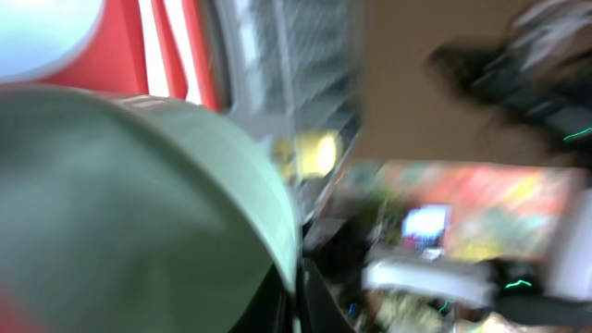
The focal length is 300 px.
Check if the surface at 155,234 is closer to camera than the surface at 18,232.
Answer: no
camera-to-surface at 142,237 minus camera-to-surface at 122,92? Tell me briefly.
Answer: My estimate is -8.9 centimeters.
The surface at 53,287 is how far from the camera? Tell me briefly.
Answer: Somewhere near 12.1 centimeters.
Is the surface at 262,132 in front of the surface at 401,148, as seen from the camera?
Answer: yes
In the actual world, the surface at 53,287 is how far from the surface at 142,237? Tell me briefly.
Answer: It comes to 3.9 centimeters.
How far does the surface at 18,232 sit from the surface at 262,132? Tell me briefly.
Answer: They're about 27.4 centimeters apart.
